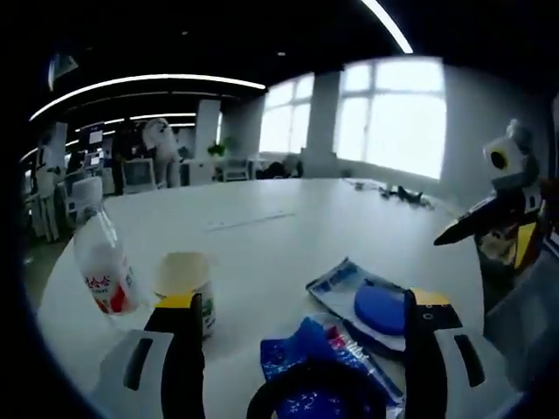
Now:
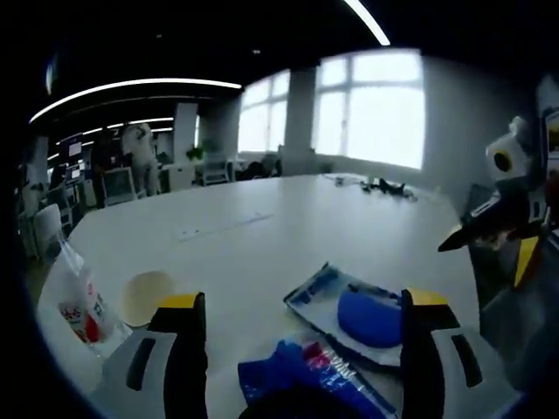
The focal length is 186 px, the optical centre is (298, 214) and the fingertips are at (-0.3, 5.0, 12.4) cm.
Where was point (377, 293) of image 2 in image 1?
[392, 288]
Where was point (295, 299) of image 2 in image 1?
[316, 288]
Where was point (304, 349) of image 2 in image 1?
[325, 330]
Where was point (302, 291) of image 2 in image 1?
[323, 281]
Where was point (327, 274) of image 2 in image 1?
[347, 268]
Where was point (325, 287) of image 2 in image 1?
[344, 279]
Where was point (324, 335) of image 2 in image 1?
[342, 320]
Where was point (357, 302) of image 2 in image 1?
[372, 295]
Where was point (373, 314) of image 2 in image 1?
[386, 306]
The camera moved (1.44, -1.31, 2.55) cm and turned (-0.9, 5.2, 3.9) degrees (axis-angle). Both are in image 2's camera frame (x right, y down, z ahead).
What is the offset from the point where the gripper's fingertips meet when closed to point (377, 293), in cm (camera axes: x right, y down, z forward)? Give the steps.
Same point in image 1: (392, 288)
Lens distortion: noticeable, but triangulation still works here
With the camera's turn undone = (392, 288) rotated by (0.9, -5.2, -3.9) degrees = (376, 276)
Parallax in y = 276 − 293 = -17 px
Pixels from centre = 276 − 214 = 62 px
Depth = (focal length × move down − pixels from centre × move ahead) / parallax = (186 × (-1.31) − 62 × 2.55) / (-17) = (-243.66 − 158.1) / (-17) = -401.76 / (-17) = 23.6 cm
Right of the camera ≈ 11.6 cm
Down from the camera ≈ 11.5 cm
Offset = (right, down, depth) − fingertips = (11.6, 11.5, 23.6) − (-0.3, 5.0, 12.4) = (11.9, 6.5, 11.2) cm
Between the fingers? no
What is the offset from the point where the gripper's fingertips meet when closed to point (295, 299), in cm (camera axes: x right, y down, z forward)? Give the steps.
Same point in image 1: (316, 288)
Lens distortion: too large to triangulate
Depth ≈ 22.3 cm
Right of the camera ≈ -0.4 cm
Down from the camera ≈ 11.0 cm
Offset = (right, down, depth) − fingertips = (-0.4, 11.0, 22.3) − (-0.3, 5.0, 12.4) = (-0.1, 6.0, 9.9) cm
Between the fingers? no
